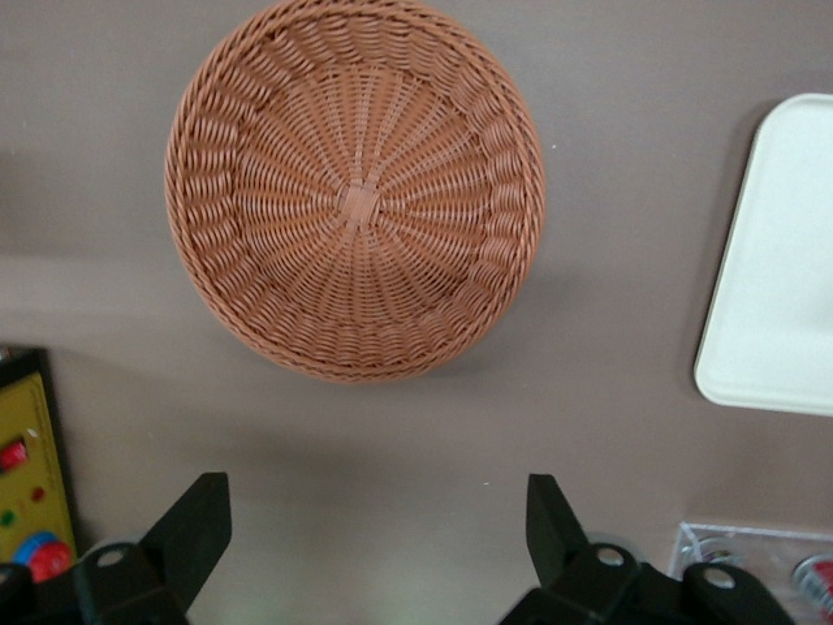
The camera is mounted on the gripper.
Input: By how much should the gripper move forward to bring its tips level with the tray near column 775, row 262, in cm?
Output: Roughly 27.8cm
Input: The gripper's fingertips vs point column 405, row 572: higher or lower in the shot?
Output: Higher
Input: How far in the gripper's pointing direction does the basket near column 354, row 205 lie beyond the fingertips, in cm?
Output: Roughly 28.3cm
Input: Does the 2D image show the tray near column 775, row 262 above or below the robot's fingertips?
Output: Above
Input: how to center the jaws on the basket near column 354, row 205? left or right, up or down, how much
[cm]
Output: Left 4.1cm, up 10.3cm
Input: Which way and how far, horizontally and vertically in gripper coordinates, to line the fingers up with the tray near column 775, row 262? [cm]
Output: Right 31.8cm, up 5.6cm
